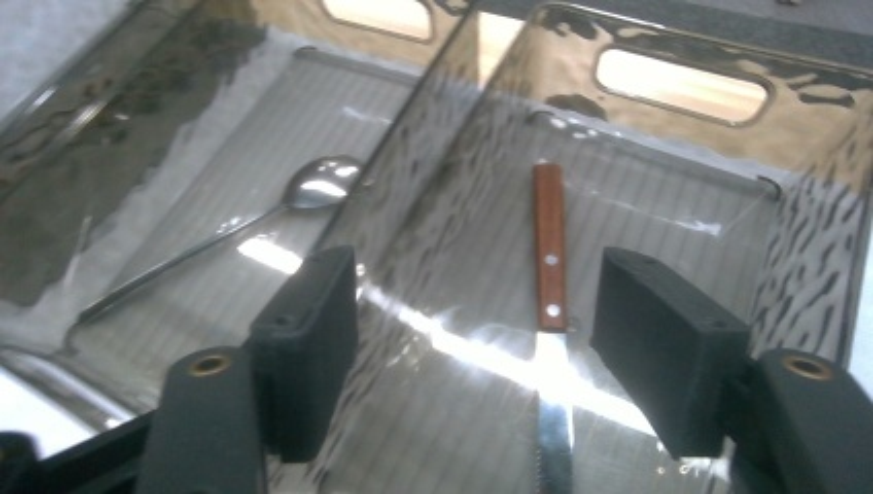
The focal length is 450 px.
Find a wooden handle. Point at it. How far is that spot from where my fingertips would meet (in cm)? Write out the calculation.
Where the fingertips would meet: pixel (471, 273), depth: about 11.2 cm
Wooden handle: pixel (546, 171), depth: about 25.2 cm
Ahead = object depth - fingertip depth = 25.2 - 11.2 = 14.0 cm
Right of the fingertips: about 5.3 cm
Down from the fingertips: about -4.9 cm
Distance = sqrt(ahead^2 + right^2 + down^2) = sqrt(14.0^2 + 5.3^2 + (-4.9)^2) = 15.8 cm
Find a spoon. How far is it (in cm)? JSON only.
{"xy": [322, 180], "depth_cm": 28.1}
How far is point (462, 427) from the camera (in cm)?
21.0
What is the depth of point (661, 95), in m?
0.243
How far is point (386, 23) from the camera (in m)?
0.291
